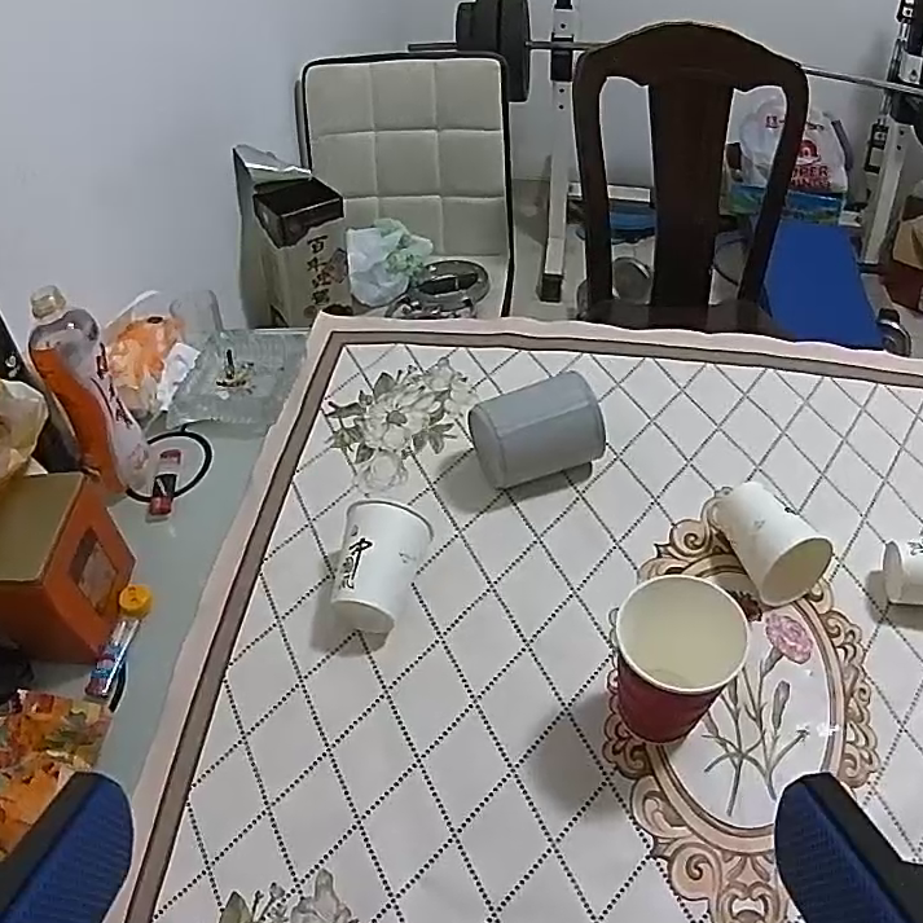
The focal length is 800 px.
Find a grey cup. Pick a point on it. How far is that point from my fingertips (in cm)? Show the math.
Where the fingertips would meet: at (446, 752), depth ≈ 13.1 cm
Grey cup: at (535, 427), depth ≈ 66.3 cm
Forward = object depth - fingertip depth = 66.3 - 13.1 = 53.2 cm
Right of the fingertips ≈ 7.4 cm
Down from the fingertips ≈ -13.4 cm
Total distance = sqrt(forward^2 + right^2 + down^2) = sqrt(53.2^2 + 7.4^2 + (-13.4)^2) = 55.4 cm
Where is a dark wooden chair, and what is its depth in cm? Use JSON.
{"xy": [684, 175], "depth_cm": 123.7}
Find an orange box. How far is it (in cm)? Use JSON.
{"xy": [56, 570], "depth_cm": 56.1}
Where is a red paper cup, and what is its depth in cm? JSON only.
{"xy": [671, 673], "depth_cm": 48.8}
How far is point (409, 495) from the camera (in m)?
0.718
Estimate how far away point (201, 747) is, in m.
0.572
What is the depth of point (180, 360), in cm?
83.5
